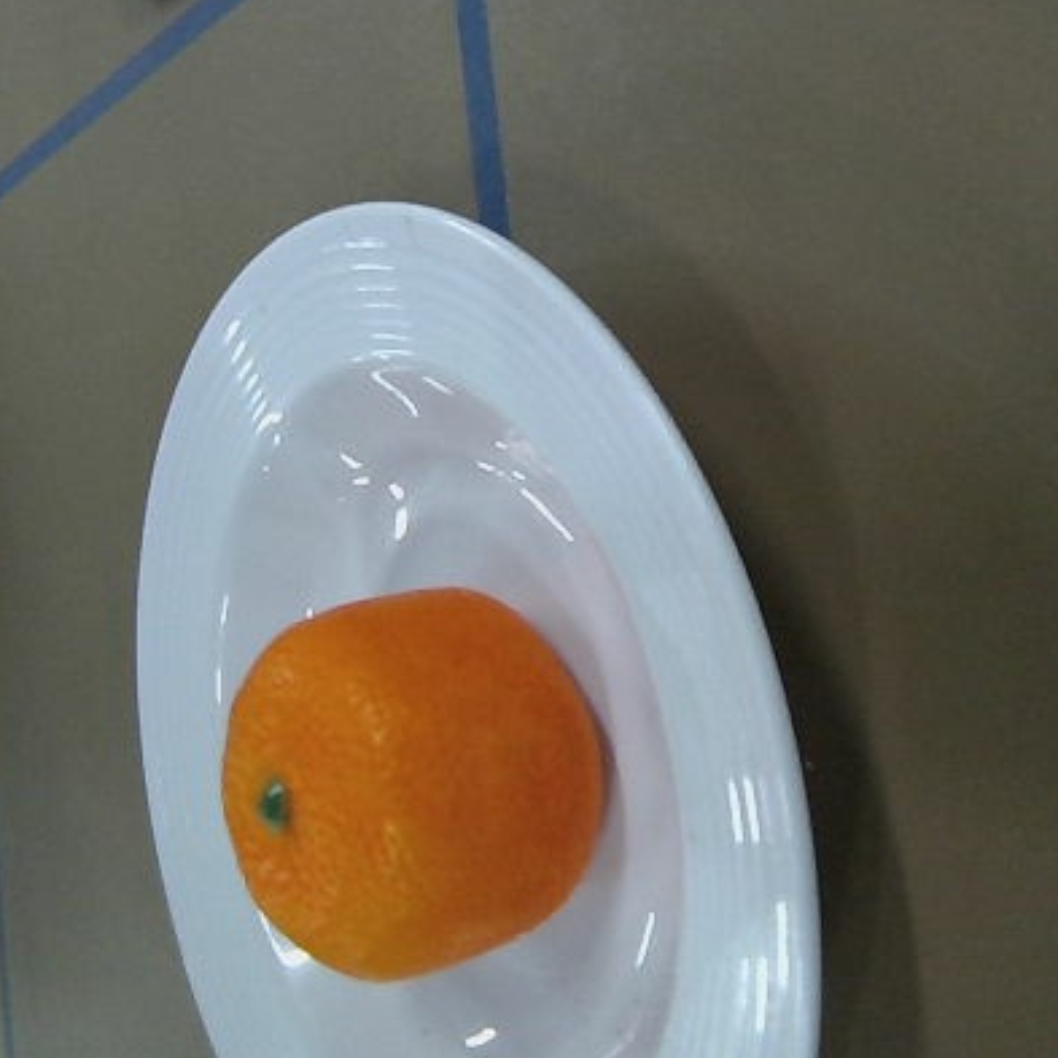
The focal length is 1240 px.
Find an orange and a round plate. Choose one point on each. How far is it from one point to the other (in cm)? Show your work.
Orange: at (415, 755), depth ≈ 20.6 cm
Round plate: at (405, 415), depth ≈ 26.0 cm
Gap in the image plane ≈ 5.7 cm
Depth gap = 26.0 - 20.6 = 5.4 cm
Total distance = √(gap in the image plane² + depth gap²) = √(5.7² + 5.4²) = 7.9 cm
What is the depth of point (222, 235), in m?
0.364
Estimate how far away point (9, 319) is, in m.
0.506
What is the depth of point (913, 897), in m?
0.197
